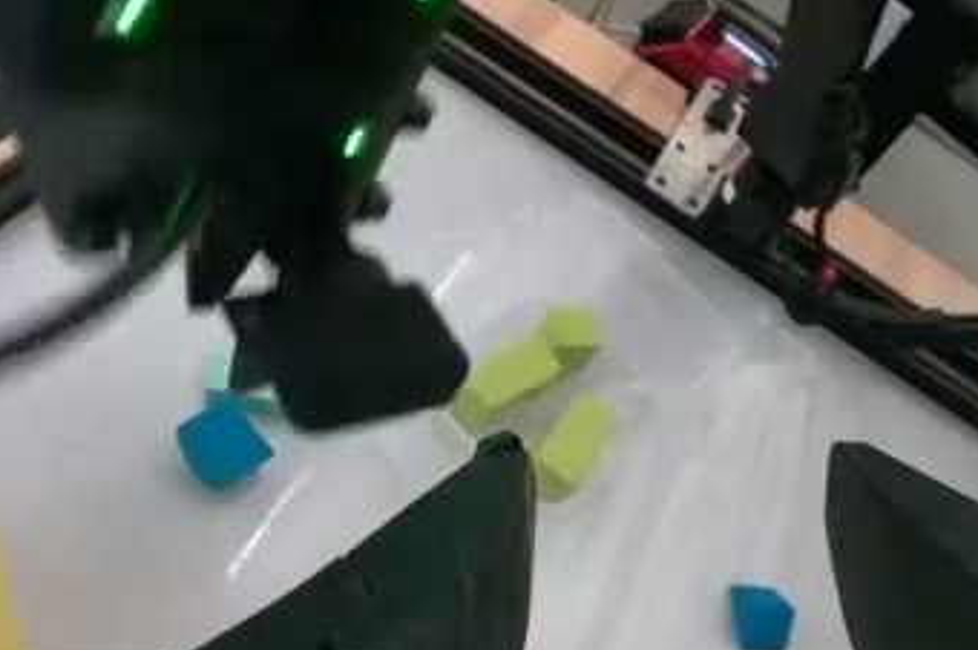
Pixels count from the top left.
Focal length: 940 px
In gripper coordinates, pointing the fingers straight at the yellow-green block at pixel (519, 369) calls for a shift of 6 cm to the left and 16 cm down.
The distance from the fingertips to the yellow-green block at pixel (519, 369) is 44 cm.
